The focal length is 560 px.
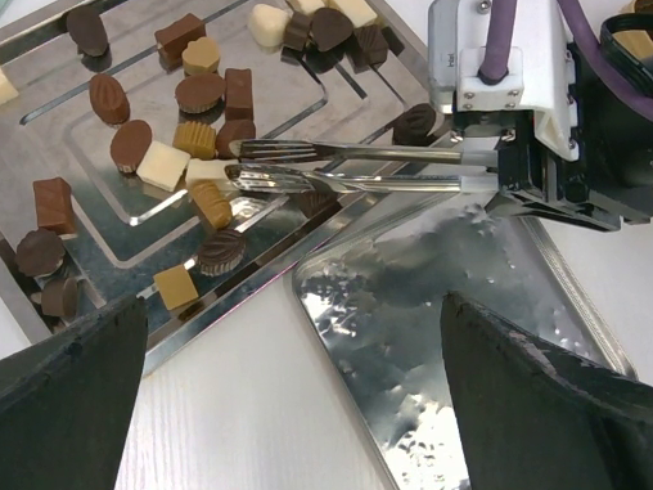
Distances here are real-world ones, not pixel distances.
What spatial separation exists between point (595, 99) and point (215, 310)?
23.7 centimetres

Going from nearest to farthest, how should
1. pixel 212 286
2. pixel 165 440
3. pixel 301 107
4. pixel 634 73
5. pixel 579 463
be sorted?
1. pixel 579 463
2. pixel 634 73
3. pixel 165 440
4. pixel 212 286
5. pixel 301 107

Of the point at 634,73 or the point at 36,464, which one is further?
the point at 634,73

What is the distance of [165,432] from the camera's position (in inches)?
12.98

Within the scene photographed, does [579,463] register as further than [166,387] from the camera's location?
No

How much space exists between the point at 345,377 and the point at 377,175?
129mm

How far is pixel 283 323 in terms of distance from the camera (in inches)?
14.22

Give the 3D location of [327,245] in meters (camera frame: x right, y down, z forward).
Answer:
(0.000, 0.000, 0.376)

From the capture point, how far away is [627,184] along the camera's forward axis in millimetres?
258

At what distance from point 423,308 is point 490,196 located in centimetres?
9.8

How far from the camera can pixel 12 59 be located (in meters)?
0.377

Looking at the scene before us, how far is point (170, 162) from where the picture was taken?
14.17 inches

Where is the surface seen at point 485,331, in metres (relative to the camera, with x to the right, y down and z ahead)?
(0.032, 0.017, 0.114)

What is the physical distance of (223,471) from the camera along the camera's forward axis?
0.329m

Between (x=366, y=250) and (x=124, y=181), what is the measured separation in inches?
6.73

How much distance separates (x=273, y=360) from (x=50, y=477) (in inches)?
10.53

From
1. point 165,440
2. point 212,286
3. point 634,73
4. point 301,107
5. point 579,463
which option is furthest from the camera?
point 301,107

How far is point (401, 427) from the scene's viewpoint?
13.85 inches

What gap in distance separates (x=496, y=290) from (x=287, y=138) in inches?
7.16

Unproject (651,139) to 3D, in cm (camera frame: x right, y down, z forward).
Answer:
(13.4, -4.4, 23.4)

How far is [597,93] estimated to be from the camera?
246mm

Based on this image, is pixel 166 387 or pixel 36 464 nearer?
pixel 36 464

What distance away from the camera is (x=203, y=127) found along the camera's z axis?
1.199 feet
